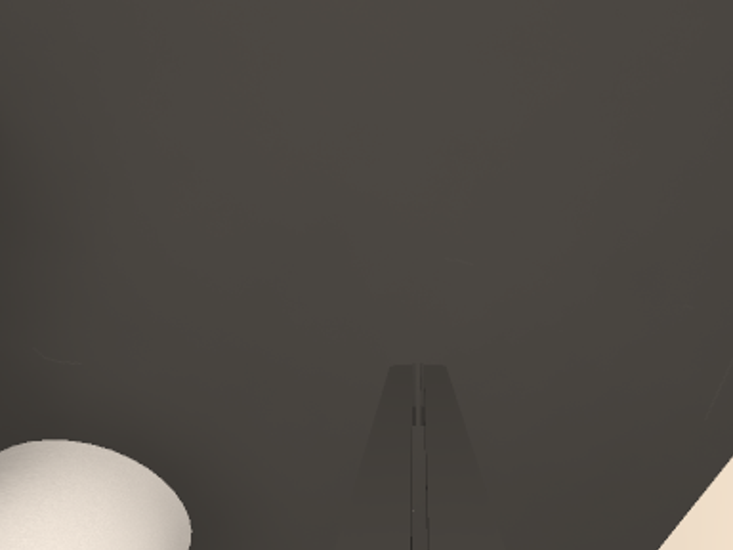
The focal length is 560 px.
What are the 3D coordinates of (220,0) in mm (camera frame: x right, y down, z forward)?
(-35, -66, 145)

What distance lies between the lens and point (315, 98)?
5.97 inches

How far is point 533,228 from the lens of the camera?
0.16 metres

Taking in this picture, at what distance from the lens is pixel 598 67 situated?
142 millimetres

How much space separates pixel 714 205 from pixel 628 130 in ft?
0.12

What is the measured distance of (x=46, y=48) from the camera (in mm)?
153

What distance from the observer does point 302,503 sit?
21.3 centimetres

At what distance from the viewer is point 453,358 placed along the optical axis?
0.595 feet

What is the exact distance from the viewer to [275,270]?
6.82 inches

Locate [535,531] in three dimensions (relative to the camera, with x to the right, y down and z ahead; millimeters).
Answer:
(68, 103, 212)

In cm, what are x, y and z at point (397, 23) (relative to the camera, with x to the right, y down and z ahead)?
(0.9, -6.2, 14.3)

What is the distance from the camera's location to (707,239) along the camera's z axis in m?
0.16

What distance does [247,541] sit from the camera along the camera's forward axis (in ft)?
0.73
